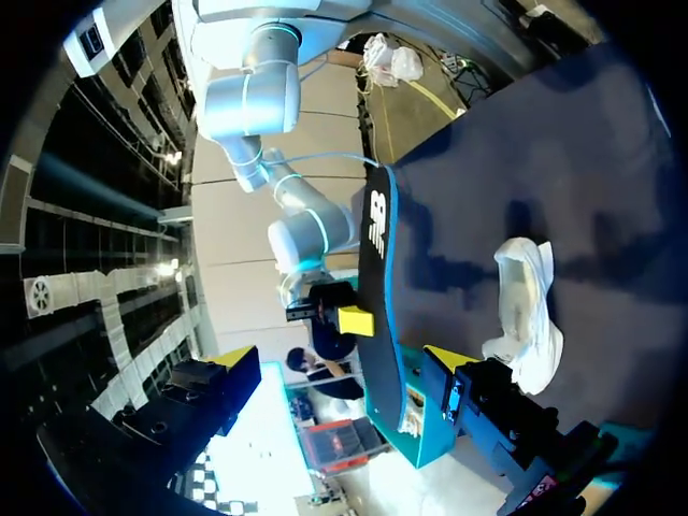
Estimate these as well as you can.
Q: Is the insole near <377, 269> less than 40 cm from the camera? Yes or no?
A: yes
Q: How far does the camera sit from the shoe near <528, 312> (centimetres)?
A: 25.1 cm
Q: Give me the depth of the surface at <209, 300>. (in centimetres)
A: 205.8 cm
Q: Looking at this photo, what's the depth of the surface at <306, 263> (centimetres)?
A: 45.0 cm
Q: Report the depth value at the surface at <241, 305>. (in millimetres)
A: 2174 mm
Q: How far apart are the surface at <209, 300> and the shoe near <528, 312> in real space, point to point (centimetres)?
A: 247.5 cm
